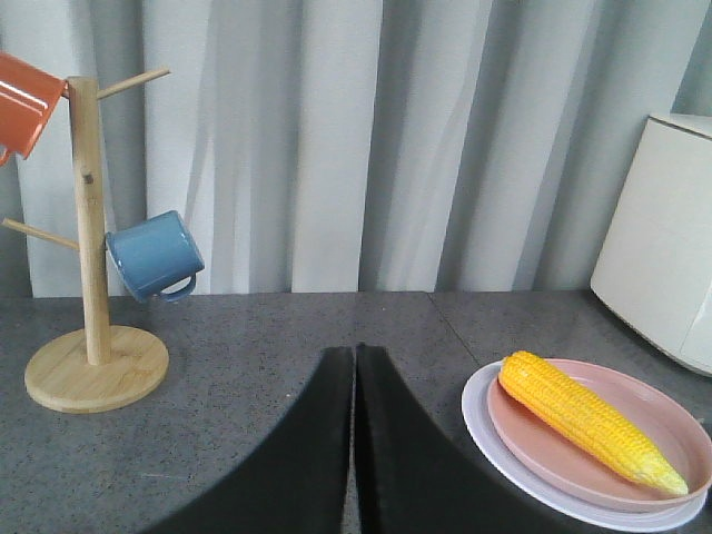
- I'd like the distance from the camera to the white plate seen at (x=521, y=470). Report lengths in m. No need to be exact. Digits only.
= 0.47
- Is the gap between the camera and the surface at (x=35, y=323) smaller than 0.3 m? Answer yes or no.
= no
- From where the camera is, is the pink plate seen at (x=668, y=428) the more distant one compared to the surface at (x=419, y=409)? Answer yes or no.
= yes
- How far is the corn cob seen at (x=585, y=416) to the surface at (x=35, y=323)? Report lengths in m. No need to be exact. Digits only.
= 0.58
